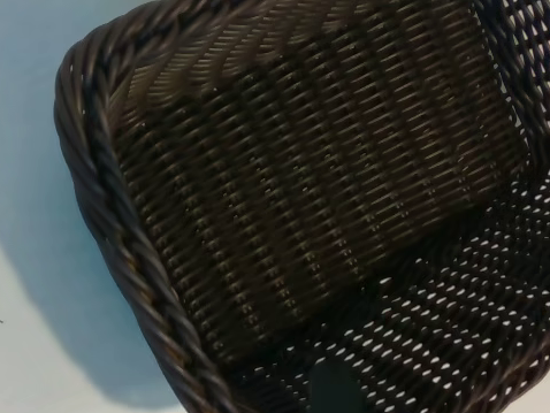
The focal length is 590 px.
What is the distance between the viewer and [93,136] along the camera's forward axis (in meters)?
0.12

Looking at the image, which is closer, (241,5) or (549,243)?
(241,5)

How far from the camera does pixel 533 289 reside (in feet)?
0.56

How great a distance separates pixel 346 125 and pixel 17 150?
0.315ft

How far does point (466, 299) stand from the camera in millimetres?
175

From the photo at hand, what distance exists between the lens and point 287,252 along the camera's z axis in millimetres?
180

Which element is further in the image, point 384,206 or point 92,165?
point 384,206

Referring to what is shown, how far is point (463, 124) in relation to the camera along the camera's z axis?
19.7 centimetres

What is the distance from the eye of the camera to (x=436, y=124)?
0.19m

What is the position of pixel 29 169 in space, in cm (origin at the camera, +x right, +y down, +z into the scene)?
(-6.8, -1.0, 16.2)

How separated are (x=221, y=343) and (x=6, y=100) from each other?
9.1cm

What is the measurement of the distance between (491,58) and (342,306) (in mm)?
94

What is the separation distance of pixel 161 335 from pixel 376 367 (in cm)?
6.5

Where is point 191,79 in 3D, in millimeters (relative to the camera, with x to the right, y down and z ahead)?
(-23, -35, 163)

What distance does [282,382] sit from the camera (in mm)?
166

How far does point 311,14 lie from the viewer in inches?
6.30

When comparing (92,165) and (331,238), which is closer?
(92,165)

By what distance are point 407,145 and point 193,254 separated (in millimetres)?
76

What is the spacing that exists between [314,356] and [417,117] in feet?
0.27

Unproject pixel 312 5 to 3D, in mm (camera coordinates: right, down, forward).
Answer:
(10, -52, 154)

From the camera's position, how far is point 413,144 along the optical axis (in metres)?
0.19
